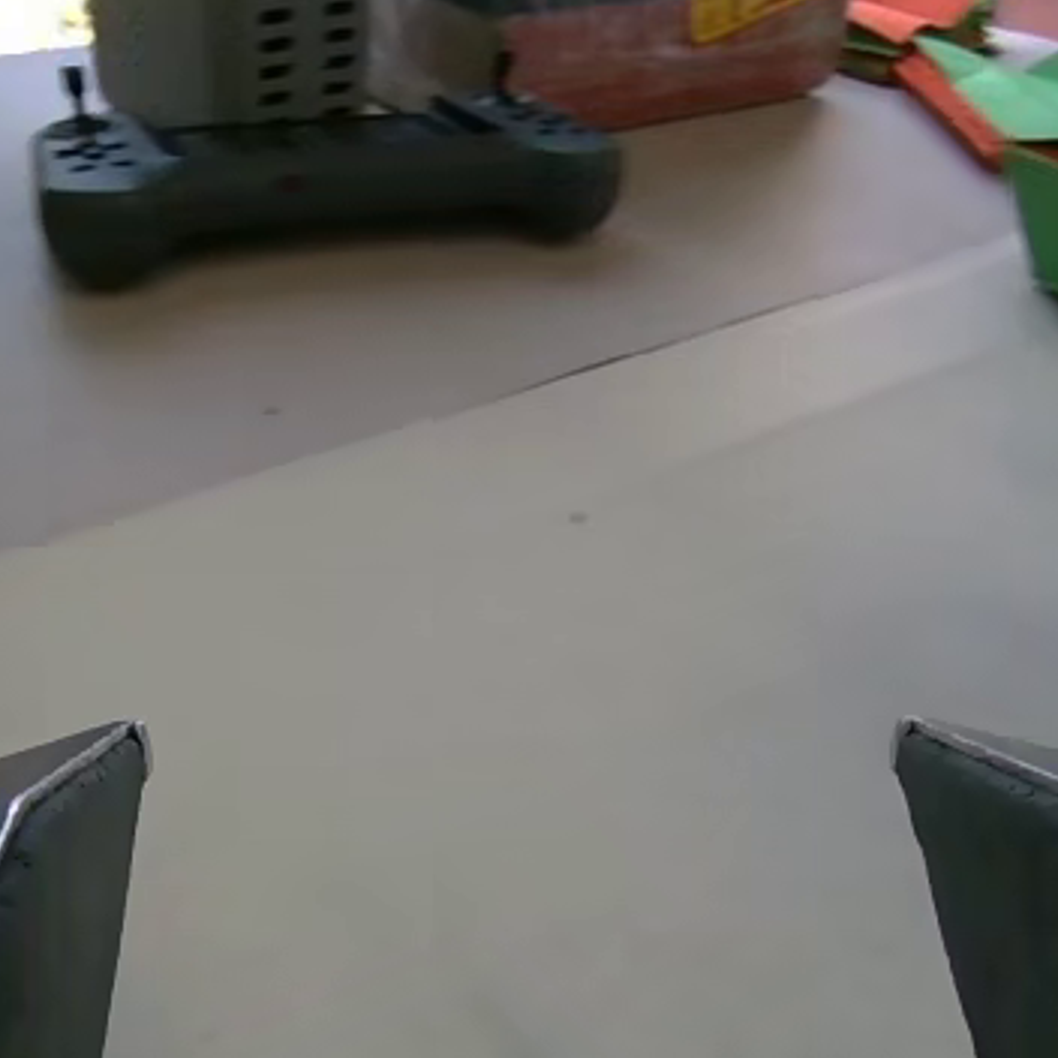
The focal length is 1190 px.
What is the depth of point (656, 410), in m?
0.339
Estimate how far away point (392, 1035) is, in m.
0.185
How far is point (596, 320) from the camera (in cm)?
38.8
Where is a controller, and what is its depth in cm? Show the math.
Position in the image: (136, 193)
Edges: (38, 175), (611, 206)
Span in the image = √((611 - 38)² + (206 - 175)²) = 574 px
Actual span ≈ 19.8 cm
Depth = focal length · actual span / span in the image = 1190 · 19.8 / 574 = 41.0 cm
